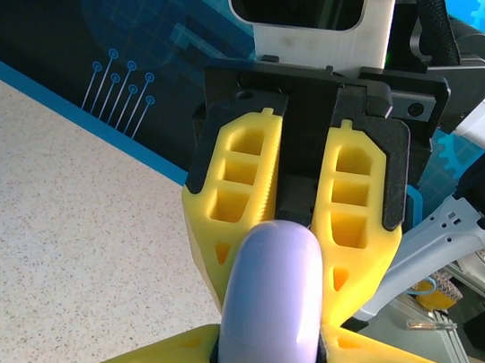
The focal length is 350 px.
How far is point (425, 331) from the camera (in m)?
0.85
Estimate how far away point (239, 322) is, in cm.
6.6
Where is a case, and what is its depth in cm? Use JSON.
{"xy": [273, 306], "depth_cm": 6.6}
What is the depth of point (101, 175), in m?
0.59
